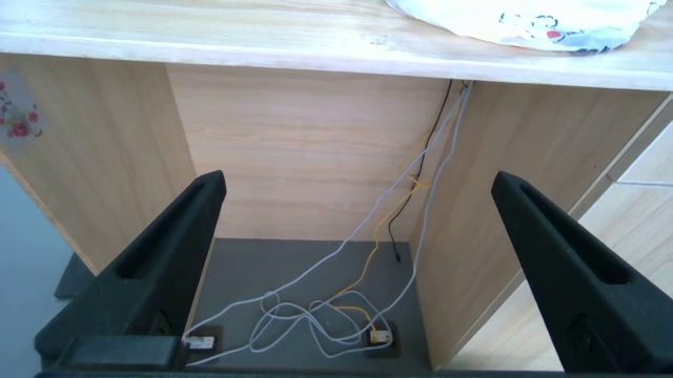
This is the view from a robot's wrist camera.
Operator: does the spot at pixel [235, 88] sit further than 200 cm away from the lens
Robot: no
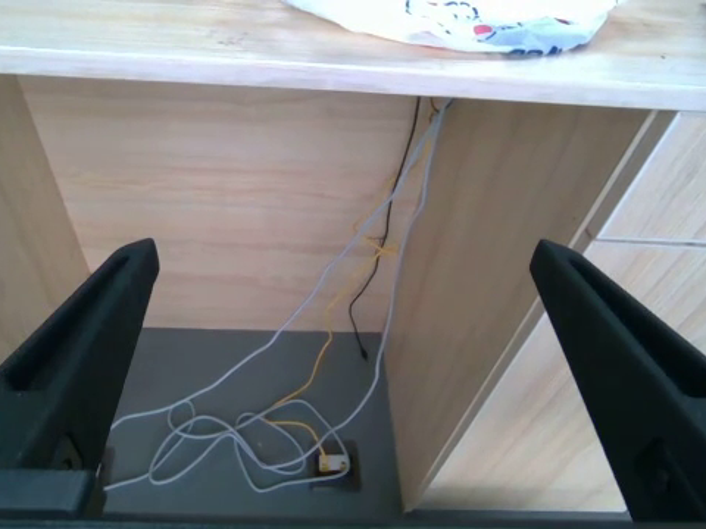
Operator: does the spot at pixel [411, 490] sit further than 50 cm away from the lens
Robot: yes
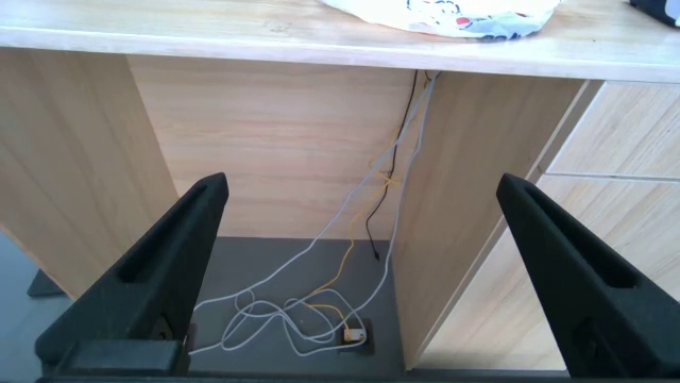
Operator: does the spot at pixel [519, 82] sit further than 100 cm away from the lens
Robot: no
